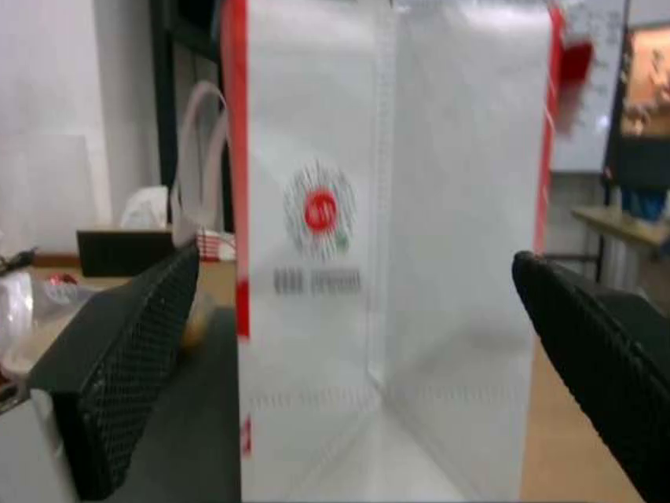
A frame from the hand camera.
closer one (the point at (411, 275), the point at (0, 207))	the point at (411, 275)
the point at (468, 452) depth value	24.3 cm
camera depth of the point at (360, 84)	21.2 cm
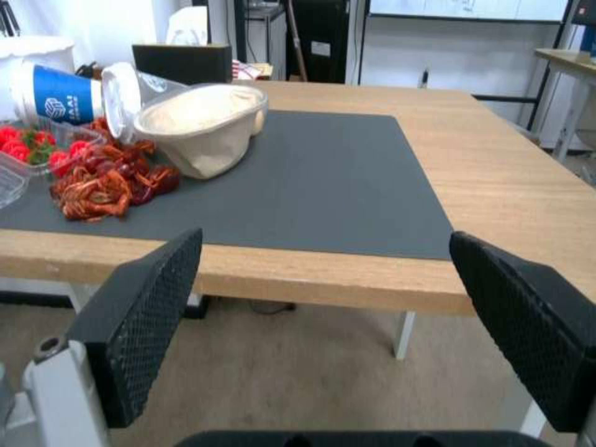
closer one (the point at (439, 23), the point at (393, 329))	the point at (393, 329)
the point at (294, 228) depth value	32.3 cm
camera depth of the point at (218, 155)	38.9 cm
